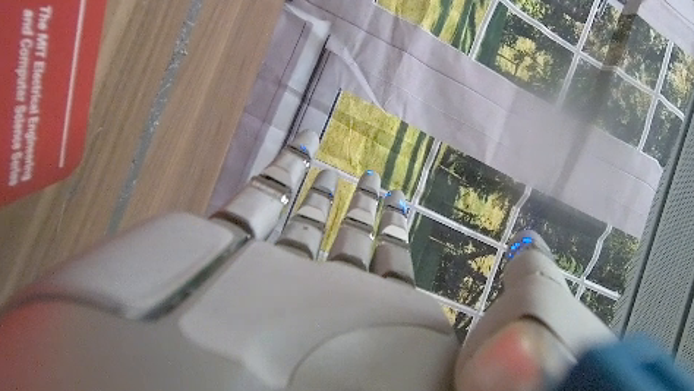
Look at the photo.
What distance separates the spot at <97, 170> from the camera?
0.261 m
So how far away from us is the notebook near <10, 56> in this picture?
0.128 m
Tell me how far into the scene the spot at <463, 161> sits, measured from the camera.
0.576 m
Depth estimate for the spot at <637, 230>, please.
0.588 m
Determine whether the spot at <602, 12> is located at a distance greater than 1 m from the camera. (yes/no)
no
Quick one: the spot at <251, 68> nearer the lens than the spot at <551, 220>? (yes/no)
yes
